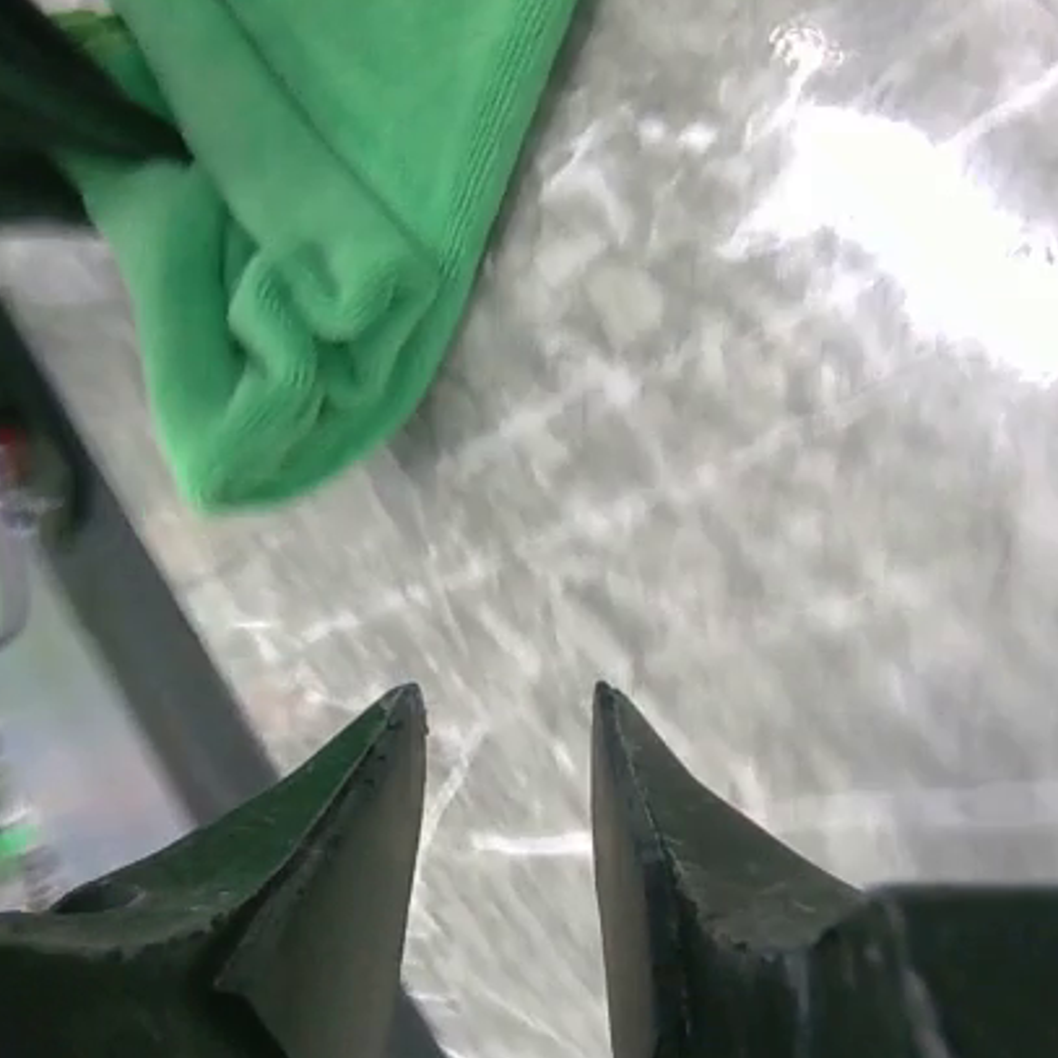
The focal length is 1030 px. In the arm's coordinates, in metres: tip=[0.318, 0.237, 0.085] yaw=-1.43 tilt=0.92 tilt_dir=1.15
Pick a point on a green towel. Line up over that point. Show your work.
Green towel: at (354, 102)
Spot straight below the gripper: (813, 570)
Error right in the picture ~ -0.125 m
Error up in the picture ~ 0.081 m
Picture right, in the arm's axes = (cos(yaw), sin(yaw)) = (cos(-1.43), sin(-1.43)) = (0.140, -0.990)
Picture up, in the arm's axes = (-sin(yaw), cos(yaw)) = (0.990, 0.140)
Move = error right * picture right + error up * picture up = -0.125 * (0.140, -0.990) + 0.081 * (0.990, 0.140) = (0.063, 0.135) m
Target = tip + move = (0.318, 0.237) + (0.063, 0.135) = (0.381, 0.372) m
Length of the move = sqrt(0.063**2 + 0.135**2) = 0.149 m
Lined up already (within 0.02 m)? 0.149 >= 0.02, so no
